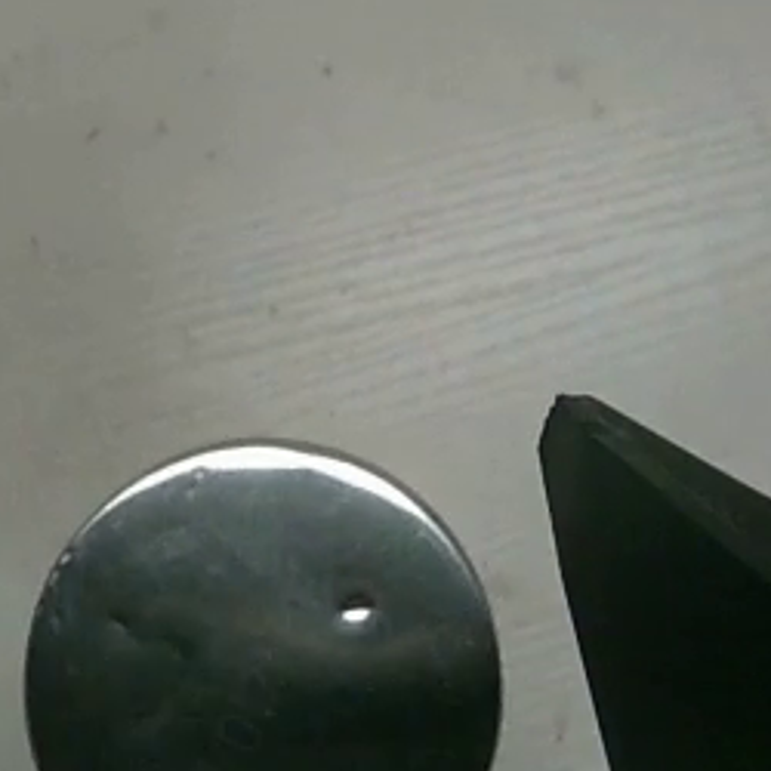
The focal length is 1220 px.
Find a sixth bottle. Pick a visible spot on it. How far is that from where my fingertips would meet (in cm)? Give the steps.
Where the fingertips would meet: pixel (193, 434), depth ≈ 14.9 cm
Sixth bottle: pixel (260, 683), depth ≈ 13.9 cm
Ahead = object depth - fingertip depth = 13.9 - 14.9 = -1.0 cm
Right of the fingertips ≈ 0.8 cm
Down from the fingertips ≈ 2.8 cm
Distance = sqrt(ahead^2 + right^2 + down^2) = sqrt((-1.0)^2 + 0.8^2 + 2.8^2) = 3.1 cm
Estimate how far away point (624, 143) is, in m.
0.306
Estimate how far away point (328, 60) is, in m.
0.317
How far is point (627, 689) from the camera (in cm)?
11.8
